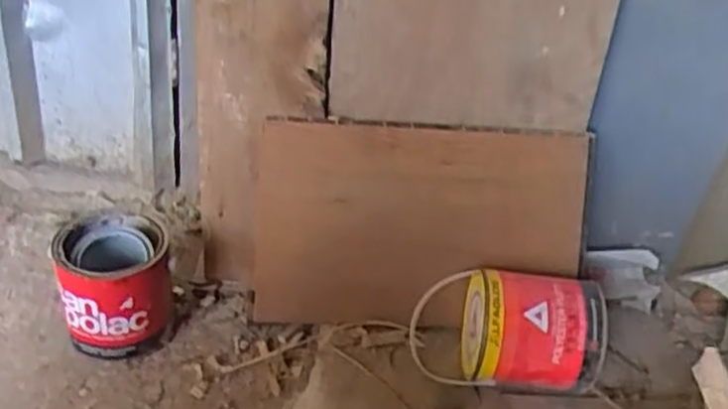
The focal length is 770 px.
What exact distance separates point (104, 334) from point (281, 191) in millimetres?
310

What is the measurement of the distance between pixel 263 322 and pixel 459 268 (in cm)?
30.6

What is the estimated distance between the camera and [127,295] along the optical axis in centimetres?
101.0

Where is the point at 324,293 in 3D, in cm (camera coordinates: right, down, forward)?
(-5.7, 13.0, 112.2)

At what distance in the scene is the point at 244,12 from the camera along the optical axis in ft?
3.382

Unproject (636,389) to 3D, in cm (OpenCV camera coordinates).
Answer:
(38.4, 26.1, 108.4)

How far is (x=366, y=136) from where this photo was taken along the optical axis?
1092 mm

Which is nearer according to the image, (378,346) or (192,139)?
(378,346)

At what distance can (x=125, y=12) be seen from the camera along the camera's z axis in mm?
1228

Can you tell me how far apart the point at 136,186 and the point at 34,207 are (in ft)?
0.572

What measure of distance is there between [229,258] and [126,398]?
0.251 m

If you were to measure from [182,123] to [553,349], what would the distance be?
716mm

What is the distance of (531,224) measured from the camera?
112.3cm

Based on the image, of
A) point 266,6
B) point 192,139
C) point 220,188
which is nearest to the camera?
point 266,6

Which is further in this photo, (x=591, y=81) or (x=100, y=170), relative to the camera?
(x=100, y=170)

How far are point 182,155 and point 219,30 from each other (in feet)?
1.177

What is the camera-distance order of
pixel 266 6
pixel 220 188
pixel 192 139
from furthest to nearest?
pixel 192 139 > pixel 220 188 > pixel 266 6

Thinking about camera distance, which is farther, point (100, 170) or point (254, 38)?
point (100, 170)

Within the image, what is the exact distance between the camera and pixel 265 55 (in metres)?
1.049

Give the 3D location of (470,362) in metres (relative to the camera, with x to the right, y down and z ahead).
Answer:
(0.143, 0.213, 1.034)

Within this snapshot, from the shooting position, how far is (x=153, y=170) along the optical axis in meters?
1.366

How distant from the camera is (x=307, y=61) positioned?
105.5 centimetres

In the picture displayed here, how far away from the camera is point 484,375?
101.8 centimetres
